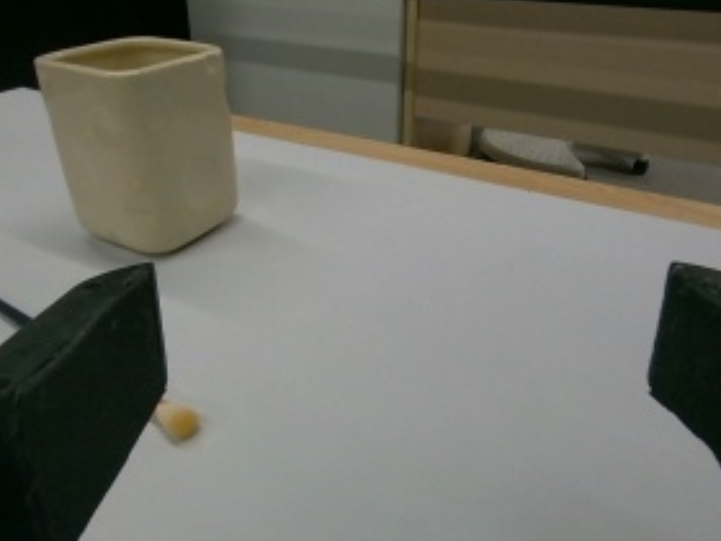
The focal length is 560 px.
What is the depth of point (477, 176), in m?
0.490
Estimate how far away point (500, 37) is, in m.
1.366
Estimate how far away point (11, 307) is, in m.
0.277
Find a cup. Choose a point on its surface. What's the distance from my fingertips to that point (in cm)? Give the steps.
Where the fingertips would meet: at (403, 284), depth ~ 11.2 cm
Cup: at (135, 99), depth ~ 27.4 cm
Ahead = object depth - fingertip depth = 27.4 - 11.2 = 16.2 cm
Right of the fingertips ~ -11.9 cm
Down from the fingertips ~ -8.2 cm
Straight-line distance = sqrt(ahead**2 + right**2 + down**2) = sqrt(16.2**2 + (-11.9)**2 + (-8.2)**2) = 21.7 cm
